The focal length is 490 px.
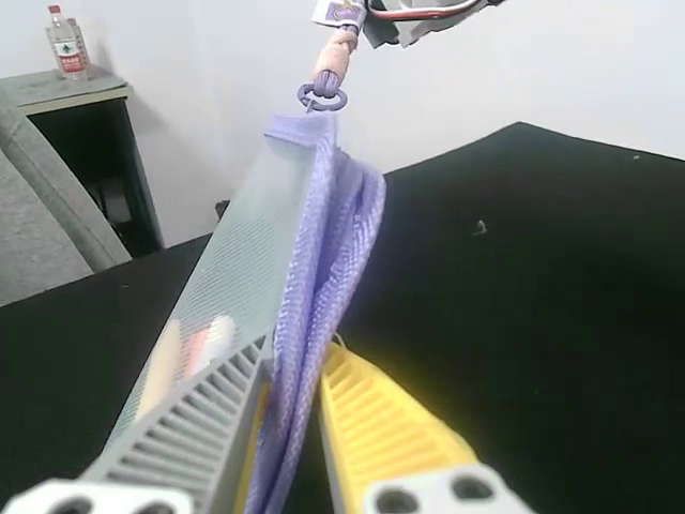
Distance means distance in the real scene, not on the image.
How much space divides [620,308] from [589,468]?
0.457 feet

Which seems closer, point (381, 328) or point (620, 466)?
point (620, 466)

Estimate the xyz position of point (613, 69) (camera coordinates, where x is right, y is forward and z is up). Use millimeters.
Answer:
(356, 614, 228)

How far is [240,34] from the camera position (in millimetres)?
1156

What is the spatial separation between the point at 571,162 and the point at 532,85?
0.633 ft

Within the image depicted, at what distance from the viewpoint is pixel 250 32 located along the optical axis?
44.28 inches

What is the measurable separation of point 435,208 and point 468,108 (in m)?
0.377

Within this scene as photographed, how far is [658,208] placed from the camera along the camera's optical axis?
458 millimetres

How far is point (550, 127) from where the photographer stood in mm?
701

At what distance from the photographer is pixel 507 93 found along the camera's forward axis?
737 mm

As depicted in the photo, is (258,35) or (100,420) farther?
(258,35)

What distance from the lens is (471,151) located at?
0.623 m

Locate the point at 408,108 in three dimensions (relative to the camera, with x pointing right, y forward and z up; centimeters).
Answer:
(14.2, 90.1, 26.2)

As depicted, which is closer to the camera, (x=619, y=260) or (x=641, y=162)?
(x=619, y=260)

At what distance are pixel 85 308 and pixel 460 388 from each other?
11.77 inches

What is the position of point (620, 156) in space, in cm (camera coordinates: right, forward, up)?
(33.4, 56.6, 10.8)

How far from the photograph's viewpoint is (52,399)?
316mm

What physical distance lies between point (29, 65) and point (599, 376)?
166.4 cm

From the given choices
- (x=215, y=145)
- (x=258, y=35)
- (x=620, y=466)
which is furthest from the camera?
(x=215, y=145)

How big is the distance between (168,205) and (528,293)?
1.372m

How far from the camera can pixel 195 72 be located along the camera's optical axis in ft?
4.528

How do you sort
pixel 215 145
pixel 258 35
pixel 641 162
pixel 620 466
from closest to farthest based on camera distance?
pixel 620 466
pixel 641 162
pixel 258 35
pixel 215 145

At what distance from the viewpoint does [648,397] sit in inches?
10.94
